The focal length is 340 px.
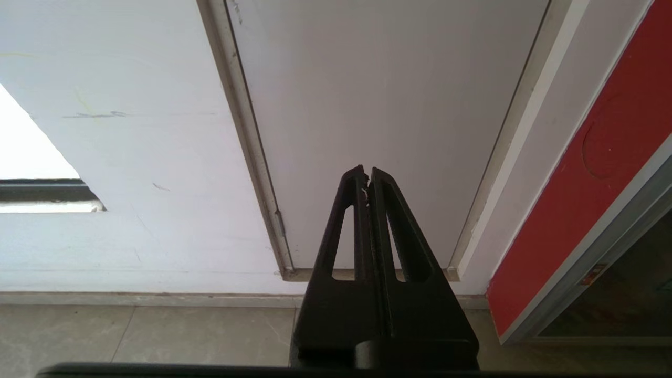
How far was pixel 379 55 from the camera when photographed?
0.591 m

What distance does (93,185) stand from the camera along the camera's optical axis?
2.646ft

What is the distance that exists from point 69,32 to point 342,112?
1.538 feet

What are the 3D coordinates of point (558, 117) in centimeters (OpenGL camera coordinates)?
(40.9, 13.7, -62.7)

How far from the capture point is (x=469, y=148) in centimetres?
73.2

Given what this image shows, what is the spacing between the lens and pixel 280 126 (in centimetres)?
70.6

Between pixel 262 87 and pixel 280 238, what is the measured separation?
1.582 ft

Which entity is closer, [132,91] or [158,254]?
[132,91]

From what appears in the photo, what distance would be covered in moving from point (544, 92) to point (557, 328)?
2.103 feet

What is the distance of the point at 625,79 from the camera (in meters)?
0.530

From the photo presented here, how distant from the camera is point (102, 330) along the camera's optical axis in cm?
120.1

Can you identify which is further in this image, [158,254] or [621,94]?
[158,254]

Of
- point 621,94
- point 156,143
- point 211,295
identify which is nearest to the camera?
point 621,94

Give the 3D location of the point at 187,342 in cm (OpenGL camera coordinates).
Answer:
(-51.1, -51.5, -115.9)

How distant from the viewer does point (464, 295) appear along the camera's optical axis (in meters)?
1.143

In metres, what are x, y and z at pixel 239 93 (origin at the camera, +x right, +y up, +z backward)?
(-0.186, 0.187, -0.651)

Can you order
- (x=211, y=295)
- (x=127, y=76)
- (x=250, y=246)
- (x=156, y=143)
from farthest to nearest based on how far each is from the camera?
(x=211, y=295)
(x=250, y=246)
(x=156, y=143)
(x=127, y=76)

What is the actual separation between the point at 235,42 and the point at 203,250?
2.073 feet

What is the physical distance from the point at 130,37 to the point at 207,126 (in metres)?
0.190

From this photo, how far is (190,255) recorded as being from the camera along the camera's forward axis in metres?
1.020

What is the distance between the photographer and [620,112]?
54.0cm

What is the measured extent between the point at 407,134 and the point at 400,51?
0.178 m

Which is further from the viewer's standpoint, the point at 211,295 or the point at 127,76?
the point at 211,295
